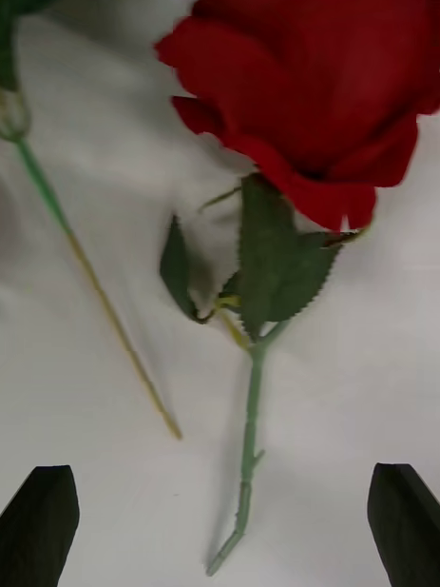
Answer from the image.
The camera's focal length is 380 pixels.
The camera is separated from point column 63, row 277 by 19.3 cm.
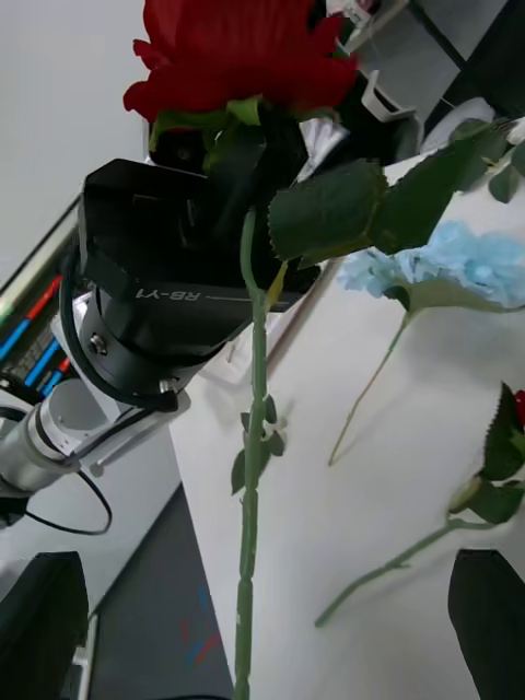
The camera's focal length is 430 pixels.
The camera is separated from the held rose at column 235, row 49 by 15.7 cm.
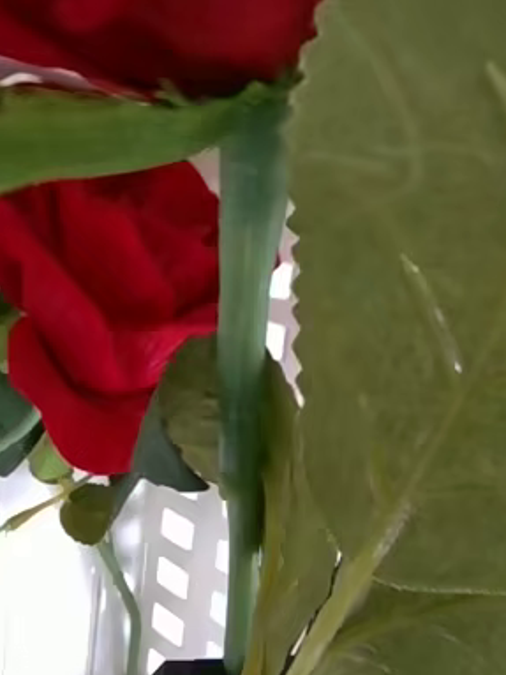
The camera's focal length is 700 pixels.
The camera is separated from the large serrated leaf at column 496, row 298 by 6.0 cm.
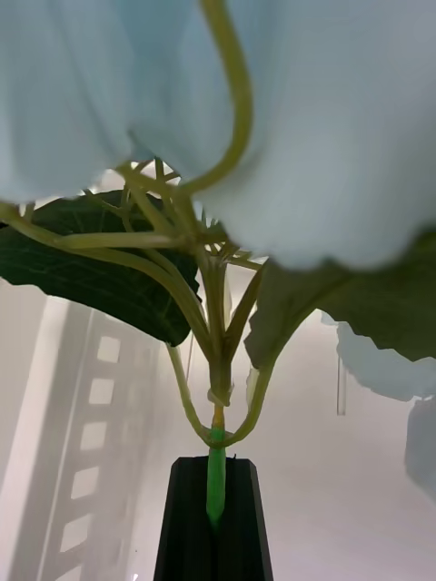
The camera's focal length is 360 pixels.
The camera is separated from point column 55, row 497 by 18.3 cm.
